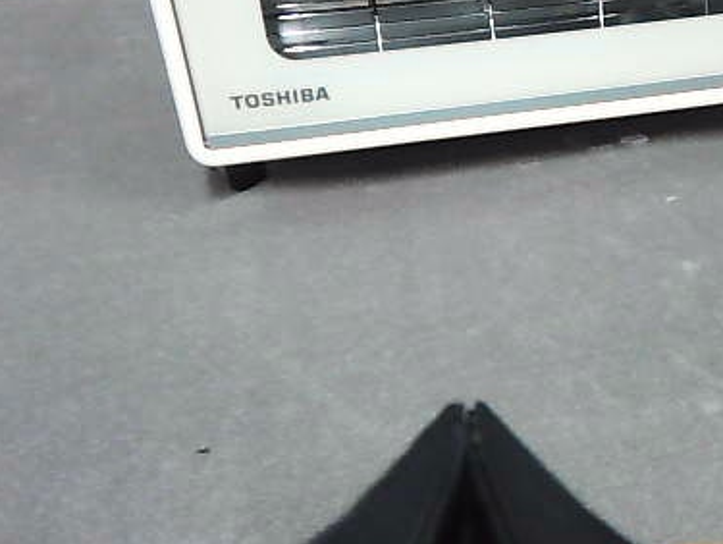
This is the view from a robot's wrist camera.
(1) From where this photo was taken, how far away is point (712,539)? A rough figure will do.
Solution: That's 0.24 metres.
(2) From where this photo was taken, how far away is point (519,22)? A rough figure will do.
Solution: That's 0.38 metres.
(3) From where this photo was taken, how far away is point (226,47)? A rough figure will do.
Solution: That's 0.37 metres.
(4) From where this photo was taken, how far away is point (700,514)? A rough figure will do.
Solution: That's 0.25 metres.
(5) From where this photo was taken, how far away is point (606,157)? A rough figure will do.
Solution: That's 0.42 metres.
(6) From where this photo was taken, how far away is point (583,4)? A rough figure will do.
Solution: That's 0.37 metres.
